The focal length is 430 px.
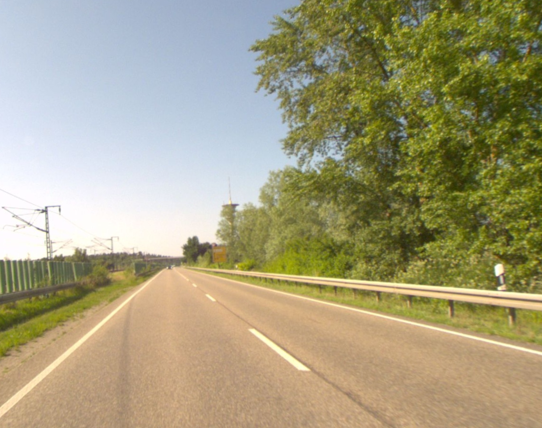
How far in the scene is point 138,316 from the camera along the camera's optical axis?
1309 centimetres

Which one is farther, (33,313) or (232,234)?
(232,234)

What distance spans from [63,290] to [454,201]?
18.0 meters

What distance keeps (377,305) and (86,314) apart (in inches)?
405

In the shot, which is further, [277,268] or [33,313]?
[277,268]

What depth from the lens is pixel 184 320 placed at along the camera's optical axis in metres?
12.3

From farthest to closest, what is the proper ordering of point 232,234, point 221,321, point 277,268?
point 232,234 → point 277,268 → point 221,321

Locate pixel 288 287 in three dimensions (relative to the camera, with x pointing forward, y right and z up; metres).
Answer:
(27.46, 0.84, -4.61)

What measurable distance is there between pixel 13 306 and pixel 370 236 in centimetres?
1817

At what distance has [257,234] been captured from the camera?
51.9 meters

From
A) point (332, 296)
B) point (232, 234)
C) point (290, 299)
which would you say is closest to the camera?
point (290, 299)

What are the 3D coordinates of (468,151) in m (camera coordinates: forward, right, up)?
(23.34, 8.59, 2.67)

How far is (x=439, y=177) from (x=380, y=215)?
132 inches

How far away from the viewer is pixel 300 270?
29.7m

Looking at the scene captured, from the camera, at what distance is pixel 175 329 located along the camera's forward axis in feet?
34.6

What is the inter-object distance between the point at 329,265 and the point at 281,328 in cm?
1491

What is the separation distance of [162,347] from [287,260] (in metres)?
26.4

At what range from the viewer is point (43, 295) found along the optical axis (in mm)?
16600

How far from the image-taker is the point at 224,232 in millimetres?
72533

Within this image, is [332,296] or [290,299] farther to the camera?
[332,296]

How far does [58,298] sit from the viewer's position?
62.2 ft

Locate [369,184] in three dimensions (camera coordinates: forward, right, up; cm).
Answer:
(2581, 490, 142)

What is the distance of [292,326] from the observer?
11.4 metres
